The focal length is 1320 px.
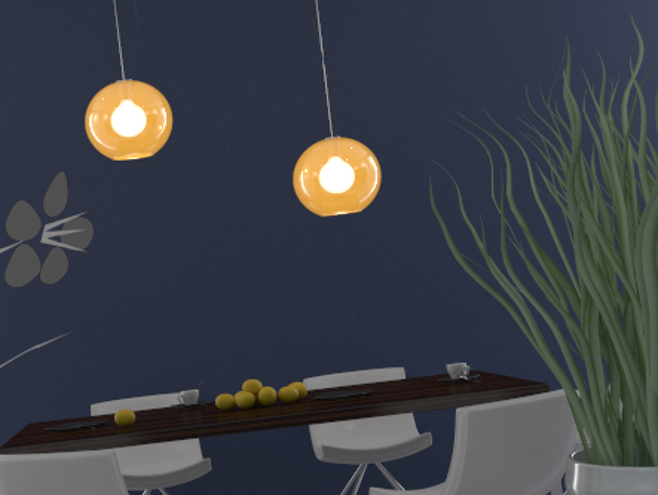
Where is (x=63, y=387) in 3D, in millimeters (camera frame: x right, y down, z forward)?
(-1388, 728, 6770)

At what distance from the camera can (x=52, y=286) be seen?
6791mm

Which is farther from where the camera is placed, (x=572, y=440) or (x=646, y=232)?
(x=572, y=440)

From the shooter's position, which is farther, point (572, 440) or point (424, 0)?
point (424, 0)

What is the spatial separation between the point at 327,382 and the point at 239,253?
2.86 ft

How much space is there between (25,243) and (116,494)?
2996 millimetres

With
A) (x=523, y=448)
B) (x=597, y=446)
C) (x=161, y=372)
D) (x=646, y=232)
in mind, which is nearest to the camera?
(x=646, y=232)

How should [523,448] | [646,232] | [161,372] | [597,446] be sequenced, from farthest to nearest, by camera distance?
[161,372], [523,448], [597,446], [646,232]

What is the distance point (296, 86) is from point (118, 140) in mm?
1945

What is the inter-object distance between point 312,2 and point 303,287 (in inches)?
58.8

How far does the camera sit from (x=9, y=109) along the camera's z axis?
22.3 ft

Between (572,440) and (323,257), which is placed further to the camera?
(323,257)

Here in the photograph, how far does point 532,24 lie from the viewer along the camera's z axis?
717 cm

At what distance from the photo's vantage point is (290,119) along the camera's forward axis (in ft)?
22.9

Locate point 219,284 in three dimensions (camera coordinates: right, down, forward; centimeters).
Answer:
(-58, 19, 690)

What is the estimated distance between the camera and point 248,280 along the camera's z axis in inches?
273

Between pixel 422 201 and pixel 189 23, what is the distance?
5.05 ft

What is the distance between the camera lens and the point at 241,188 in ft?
22.8

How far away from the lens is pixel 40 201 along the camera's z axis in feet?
22.3

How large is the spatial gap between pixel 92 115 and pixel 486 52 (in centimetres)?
263

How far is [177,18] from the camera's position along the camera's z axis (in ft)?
22.8

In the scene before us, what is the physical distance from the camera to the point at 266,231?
6945 mm

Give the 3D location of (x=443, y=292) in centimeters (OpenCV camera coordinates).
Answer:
(59, 24, 705)
